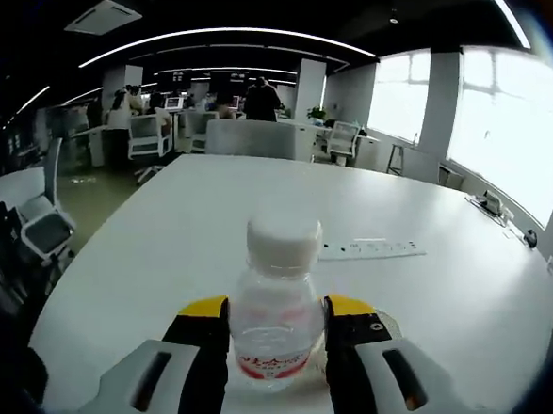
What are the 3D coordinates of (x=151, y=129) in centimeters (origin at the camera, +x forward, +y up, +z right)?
(196.8, 96.5, -154.3)

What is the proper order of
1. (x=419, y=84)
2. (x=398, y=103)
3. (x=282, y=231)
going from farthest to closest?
1. (x=398, y=103)
2. (x=419, y=84)
3. (x=282, y=231)

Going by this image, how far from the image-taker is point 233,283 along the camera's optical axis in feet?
0.849

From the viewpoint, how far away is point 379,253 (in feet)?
1.141

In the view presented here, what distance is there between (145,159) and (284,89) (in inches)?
182.42

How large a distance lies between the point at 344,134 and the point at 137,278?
328.4 centimetres

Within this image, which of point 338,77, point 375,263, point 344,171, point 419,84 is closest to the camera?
point 375,263

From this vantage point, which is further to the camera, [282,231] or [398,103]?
[398,103]

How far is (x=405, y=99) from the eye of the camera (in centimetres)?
263.7

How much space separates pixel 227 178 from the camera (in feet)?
1.940

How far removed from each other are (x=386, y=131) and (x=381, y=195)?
11.587ft

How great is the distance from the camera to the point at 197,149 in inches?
90.18

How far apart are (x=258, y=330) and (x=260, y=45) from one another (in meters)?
5.812

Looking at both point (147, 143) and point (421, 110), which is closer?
point (147, 143)

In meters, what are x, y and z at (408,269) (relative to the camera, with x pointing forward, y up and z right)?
(0.309, -0.120, 0.254)

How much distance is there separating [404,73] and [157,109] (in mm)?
4155

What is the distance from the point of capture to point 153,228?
33.7 centimetres

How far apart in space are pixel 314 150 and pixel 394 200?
279.7cm

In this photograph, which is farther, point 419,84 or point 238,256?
point 419,84

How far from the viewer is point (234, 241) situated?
341mm

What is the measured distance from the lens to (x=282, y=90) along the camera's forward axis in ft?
17.085

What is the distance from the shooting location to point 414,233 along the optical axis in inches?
16.81

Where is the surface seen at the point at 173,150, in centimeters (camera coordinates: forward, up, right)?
(263.1, 86.2, -154.3)
